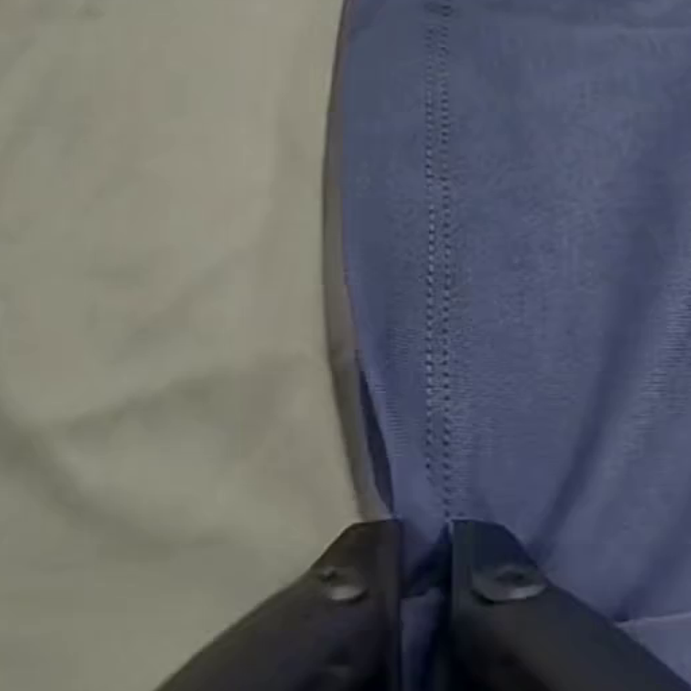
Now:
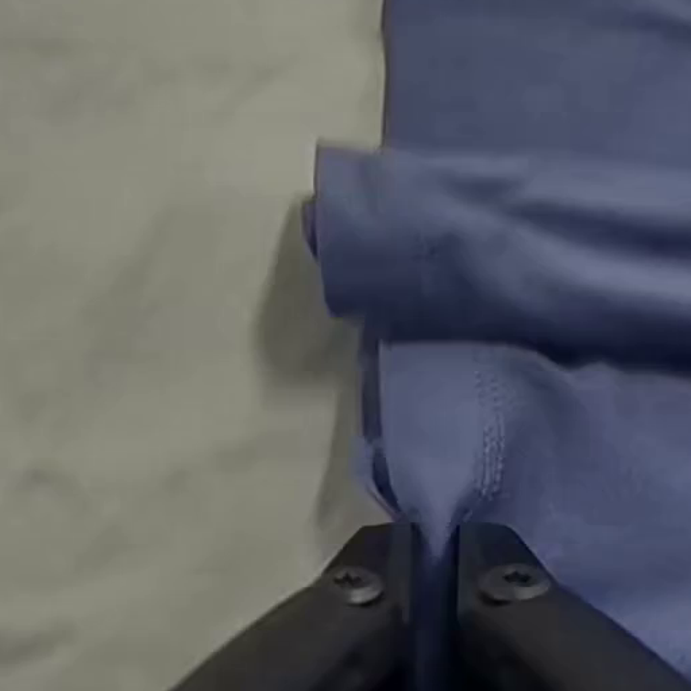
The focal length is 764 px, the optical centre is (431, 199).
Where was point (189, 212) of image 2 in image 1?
[71, 118]
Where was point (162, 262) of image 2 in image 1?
[36, 179]
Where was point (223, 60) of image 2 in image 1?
out of view
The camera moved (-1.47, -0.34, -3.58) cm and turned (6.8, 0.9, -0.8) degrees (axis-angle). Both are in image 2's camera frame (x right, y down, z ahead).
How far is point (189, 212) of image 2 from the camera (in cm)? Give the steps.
Match in image 1: (71, 118)
Lens distortion: too large to triangulate
Depth by eye ≈ 17.0 cm
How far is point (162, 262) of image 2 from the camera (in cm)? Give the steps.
Match in image 1: (36, 179)
Lens distortion: too large to triangulate
Depth by eye ≈ 16.2 cm
